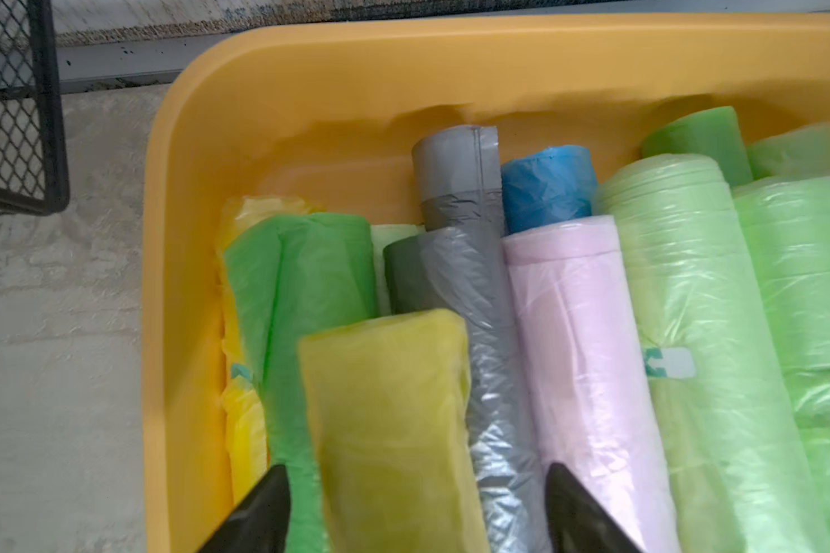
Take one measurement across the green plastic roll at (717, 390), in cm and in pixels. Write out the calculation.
True span ≈ 4.5 cm
Endpoints: (654, 407), (781, 374)
Apparent span = √((781 - 654)² + (407 - 374)²) = 131 px
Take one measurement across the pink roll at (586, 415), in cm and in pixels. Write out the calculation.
True span ≈ 4.2 cm
Endpoints: (536, 426), (651, 402)
Apparent span = √((651 - 536)² + (426 - 402)²) = 117 px
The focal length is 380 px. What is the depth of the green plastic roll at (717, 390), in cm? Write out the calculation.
Distance = focal length × true span / apparent span = 380 × 4.5 / 131 = 13.1 cm
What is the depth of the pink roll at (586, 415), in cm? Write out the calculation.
Distance = focal length × true span / apparent span = 380 × 4.2 / 117 = 13.6 cm
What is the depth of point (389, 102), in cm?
17.8
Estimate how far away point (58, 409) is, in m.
0.189
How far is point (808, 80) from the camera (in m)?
0.191
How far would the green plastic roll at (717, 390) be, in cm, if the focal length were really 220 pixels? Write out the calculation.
Distance = focal length × true span / apparent span = 220 × 4.5 / 131 = 7.6 cm
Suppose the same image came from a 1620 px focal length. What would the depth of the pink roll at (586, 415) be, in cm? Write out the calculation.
Distance = focal length × true span / apparent span = 1620 × 4.2 / 117 = 58.2 cm
